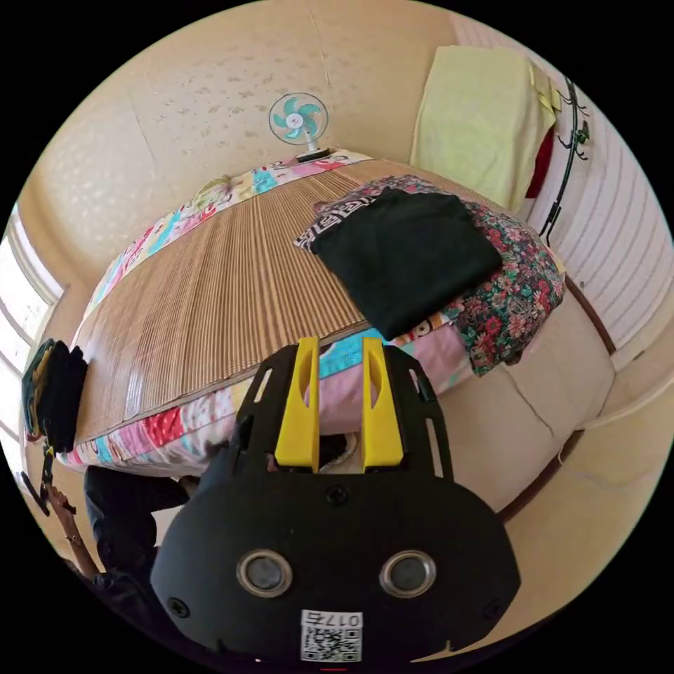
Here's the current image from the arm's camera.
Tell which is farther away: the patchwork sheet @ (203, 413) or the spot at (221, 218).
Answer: the spot at (221, 218)
